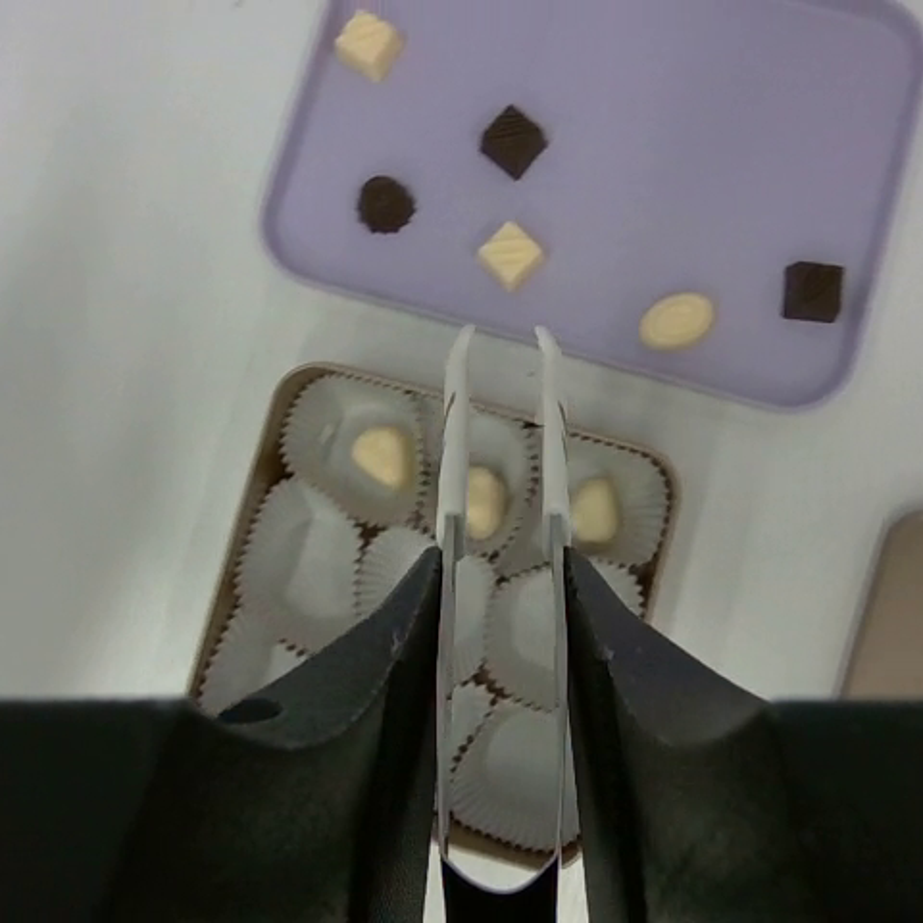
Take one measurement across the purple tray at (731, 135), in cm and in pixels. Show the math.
Physical size ≈ 31.1 cm
Edge pixels: (308, 73), (888, 219)
Apparent size = sqrt((888 - 308)^2 + (219 - 73)^2) = 598 px
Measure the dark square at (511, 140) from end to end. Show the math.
Physical size ≈ 2.7 cm
Edge pixels: (490, 123), (534, 158)
Apparent size = sqrt((534 - 490)^2 + (158 - 123)^2) = 56 px
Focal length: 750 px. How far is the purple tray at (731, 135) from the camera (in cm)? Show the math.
Distance from the camera = focal length * physical size / apparent size = 750 * 31.1 / 598 = 39.0 cm
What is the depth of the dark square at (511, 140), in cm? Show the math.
Distance from the camera = focal length * physical size / apparent size = 750 * 2.7 / 56 = 36.2 cm
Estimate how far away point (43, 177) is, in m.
0.402
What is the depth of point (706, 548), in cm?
37.1
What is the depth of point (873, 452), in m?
0.371
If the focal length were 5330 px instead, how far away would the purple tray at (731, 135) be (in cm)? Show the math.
Distance from the camera = focal length * physical size / apparent size = 5330 * 31.1 / 598 = 277.2 cm
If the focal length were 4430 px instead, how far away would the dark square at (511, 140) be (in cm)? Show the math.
Distance from the camera = focal length * physical size / apparent size = 4430 * 2.7 / 56 = 213.6 cm
